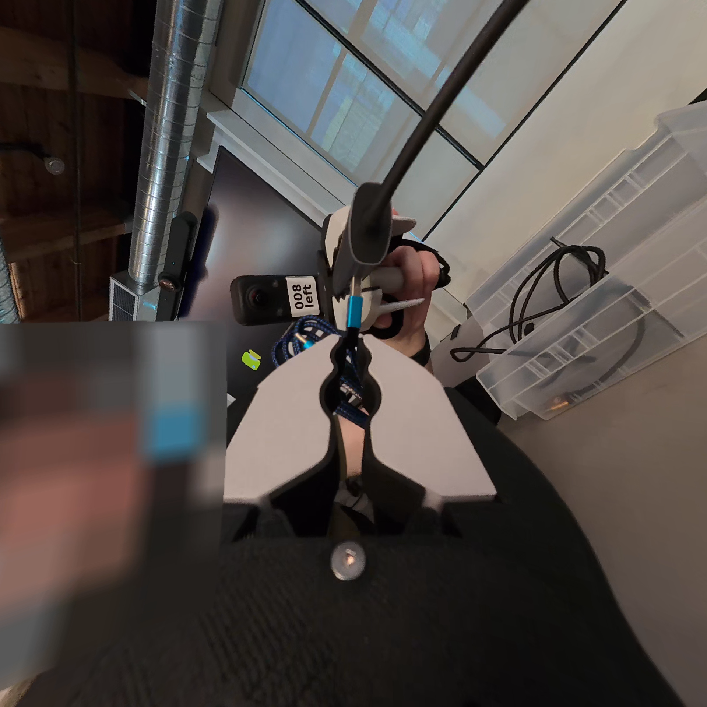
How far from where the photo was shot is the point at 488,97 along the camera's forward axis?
6.969 feet

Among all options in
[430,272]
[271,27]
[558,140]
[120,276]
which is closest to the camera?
[430,272]

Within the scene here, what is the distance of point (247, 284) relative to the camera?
10.36 inches

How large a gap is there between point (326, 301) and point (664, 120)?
16.10 inches

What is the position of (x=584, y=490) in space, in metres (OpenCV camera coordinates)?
(0.191, 0.114, 0.246)

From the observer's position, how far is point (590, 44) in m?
1.813

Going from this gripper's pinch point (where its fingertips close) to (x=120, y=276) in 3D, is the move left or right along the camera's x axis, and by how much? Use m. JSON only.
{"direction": "left", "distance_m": 2.390}

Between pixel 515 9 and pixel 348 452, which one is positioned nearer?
pixel 515 9

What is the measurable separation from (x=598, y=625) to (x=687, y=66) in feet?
10.099

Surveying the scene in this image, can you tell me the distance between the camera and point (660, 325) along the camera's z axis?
0.803ft

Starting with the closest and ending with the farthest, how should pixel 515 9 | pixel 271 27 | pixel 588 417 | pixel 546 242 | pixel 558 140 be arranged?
pixel 515 9, pixel 588 417, pixel 546 242, pixel 558 140, pixel 271 27

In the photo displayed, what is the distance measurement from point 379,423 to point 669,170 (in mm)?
481

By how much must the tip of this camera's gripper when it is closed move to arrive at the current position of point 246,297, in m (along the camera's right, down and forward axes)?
(-0.094, -0.043, 0.119)

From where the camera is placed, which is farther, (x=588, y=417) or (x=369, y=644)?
(x=588, y=417)

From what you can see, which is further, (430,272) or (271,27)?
(271,27)

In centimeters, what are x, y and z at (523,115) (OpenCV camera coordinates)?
(120.8, -169.3, 211.2)

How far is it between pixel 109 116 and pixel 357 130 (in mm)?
2035

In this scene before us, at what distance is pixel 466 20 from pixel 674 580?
300.2cm

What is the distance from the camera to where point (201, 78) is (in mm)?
2021

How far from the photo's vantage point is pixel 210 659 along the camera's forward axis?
0.040m

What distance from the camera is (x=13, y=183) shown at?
221.3cm

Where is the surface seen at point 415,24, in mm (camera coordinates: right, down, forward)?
(426, -2277, 2050)

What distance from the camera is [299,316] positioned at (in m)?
0.290

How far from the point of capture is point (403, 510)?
70 millimetres

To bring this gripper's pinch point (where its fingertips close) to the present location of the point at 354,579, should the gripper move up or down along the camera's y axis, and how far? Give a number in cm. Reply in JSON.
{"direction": "down", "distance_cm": 4.5}

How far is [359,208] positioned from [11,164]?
3.434 metres

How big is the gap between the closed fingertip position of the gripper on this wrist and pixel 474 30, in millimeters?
2942
